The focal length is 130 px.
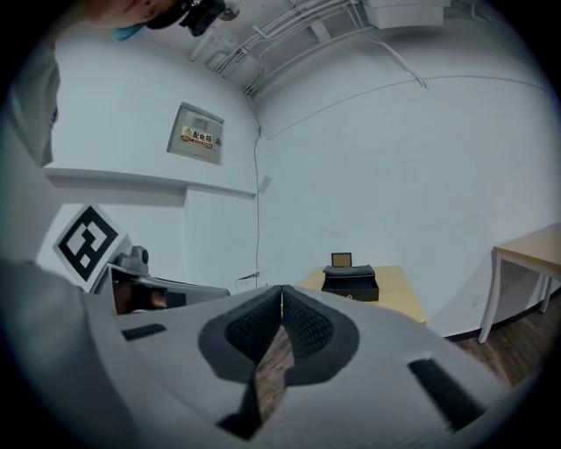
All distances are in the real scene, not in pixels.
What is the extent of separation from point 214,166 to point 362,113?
129.1 cm

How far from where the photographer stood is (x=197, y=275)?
81.0cm

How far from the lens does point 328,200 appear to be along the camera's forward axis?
3.245 feet

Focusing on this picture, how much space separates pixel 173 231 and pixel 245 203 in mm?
681

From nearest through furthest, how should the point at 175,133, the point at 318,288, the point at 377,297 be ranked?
the point at 377,297 → the point at 318,288 → the point at 175,133

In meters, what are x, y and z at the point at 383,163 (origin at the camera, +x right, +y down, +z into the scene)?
(0.702, -0.404, 0.740)

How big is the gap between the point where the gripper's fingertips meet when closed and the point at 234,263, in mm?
1083

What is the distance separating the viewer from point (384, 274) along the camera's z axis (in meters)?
0.635

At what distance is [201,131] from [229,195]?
63.4cm

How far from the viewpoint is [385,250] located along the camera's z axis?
741mm

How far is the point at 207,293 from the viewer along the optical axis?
0.123 metres

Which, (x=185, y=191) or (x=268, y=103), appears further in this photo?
(x=268, y=103)

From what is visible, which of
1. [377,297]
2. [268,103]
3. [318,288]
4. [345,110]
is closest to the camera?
[377,297]

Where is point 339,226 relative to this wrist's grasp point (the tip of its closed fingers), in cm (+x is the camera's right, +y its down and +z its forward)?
(43.5, -1.7, 82.9)

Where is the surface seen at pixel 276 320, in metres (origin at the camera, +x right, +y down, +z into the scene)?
(-0.004, 0.075, 0.086)

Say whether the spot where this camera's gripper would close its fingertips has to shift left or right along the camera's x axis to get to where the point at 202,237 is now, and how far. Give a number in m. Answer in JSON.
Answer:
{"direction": "left", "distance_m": 0.582}

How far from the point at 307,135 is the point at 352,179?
60.7 cm

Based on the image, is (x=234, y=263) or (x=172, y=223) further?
(x=234, y=263)

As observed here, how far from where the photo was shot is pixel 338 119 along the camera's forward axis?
91.1cm

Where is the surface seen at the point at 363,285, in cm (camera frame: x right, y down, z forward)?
(37.6, 29.4, 52.1)

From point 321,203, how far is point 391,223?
0.526m

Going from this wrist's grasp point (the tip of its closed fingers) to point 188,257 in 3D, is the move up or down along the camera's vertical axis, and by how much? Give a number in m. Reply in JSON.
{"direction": "down", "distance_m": 0.193}

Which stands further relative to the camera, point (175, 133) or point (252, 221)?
point (252, 221)

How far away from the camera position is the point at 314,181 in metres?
1.059

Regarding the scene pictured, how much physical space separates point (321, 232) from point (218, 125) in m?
1.393

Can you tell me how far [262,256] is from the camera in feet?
4.347

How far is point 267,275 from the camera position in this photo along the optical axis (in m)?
1.307
